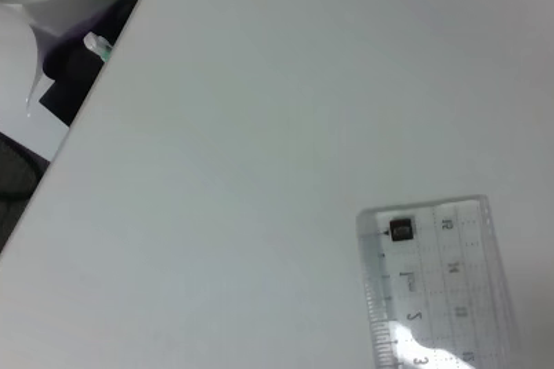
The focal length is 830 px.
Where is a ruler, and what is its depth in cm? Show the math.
Location: (440, 317)
Endpoints: (377, 366), (510, 347)
Size in the image = √((510 − 377)² + (366 − 347)²) = 134 px
Real size ≈ 3.0 cm
Depth = focal length × real size / size in the image = 830 × 3.0 / 134 = 18.6 cm
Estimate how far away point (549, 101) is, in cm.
19.1
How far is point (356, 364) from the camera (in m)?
0.20
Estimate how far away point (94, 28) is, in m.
0.69
